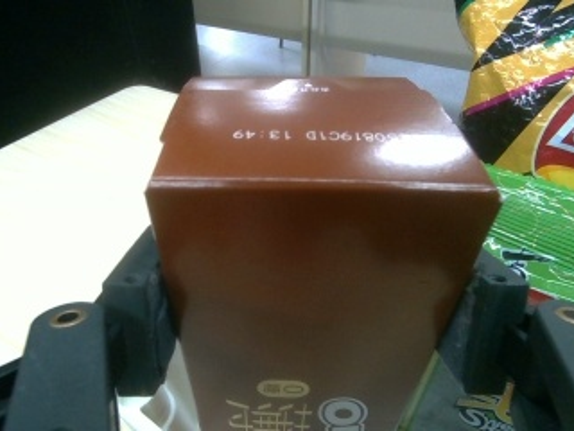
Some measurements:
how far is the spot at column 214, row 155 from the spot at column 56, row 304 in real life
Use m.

0.265 metres.

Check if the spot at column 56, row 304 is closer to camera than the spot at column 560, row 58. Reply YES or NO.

NO.

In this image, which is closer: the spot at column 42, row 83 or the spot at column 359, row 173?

The spot at column 359, row 173.

